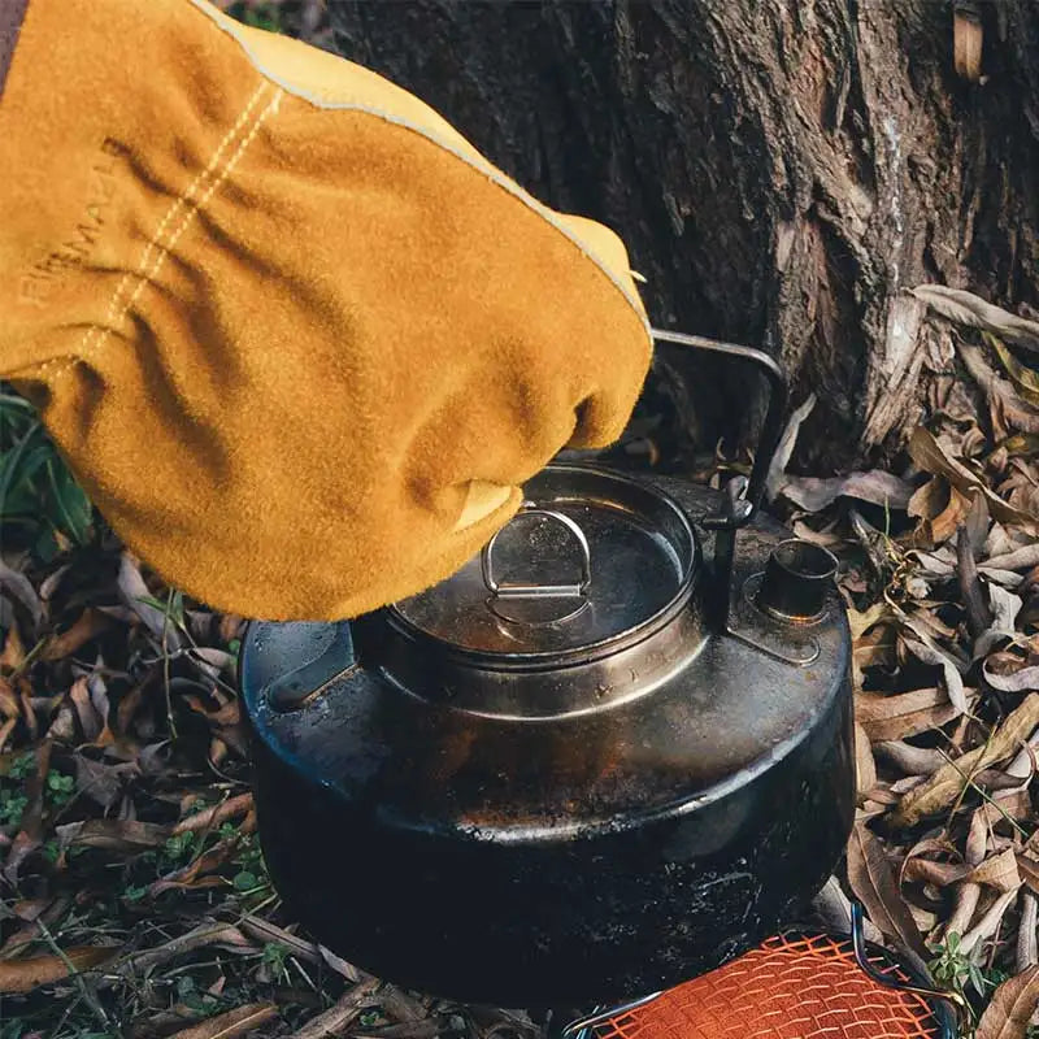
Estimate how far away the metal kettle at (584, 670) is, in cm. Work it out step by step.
Edge pixels: (655, 331), (655, 988)
True size ≈ 16.4 cm
Size in the image = 988 − 331 = 657 px
Focal length ≈ 2290 px
Depth = focal length × true size ÷ size in the image = 2290 × 16.4 ÷ 657 = 57.2 cm
